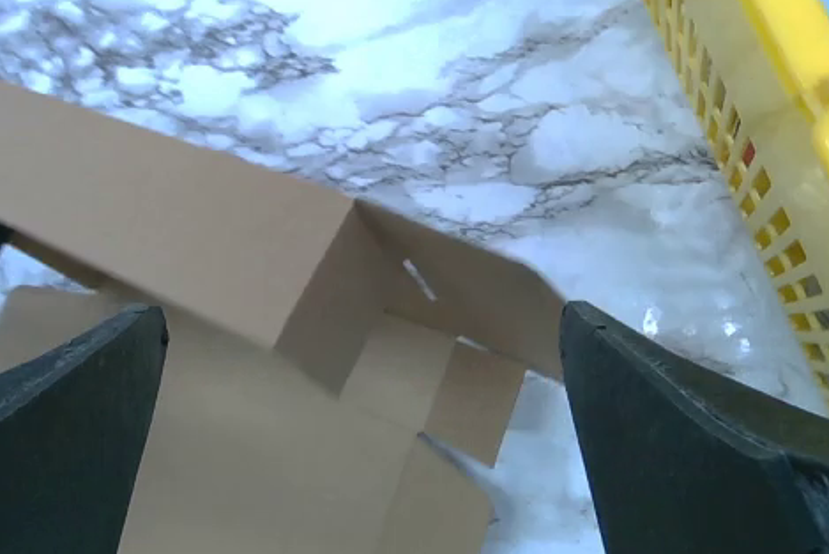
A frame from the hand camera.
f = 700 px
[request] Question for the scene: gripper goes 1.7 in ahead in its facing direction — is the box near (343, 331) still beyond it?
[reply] yes
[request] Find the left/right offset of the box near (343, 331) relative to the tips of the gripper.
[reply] 1.0 cm left, approximately.
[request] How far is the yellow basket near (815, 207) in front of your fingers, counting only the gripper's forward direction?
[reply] 7.4 cm.
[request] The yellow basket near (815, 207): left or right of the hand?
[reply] Right for the yellow basket near (815, 207).
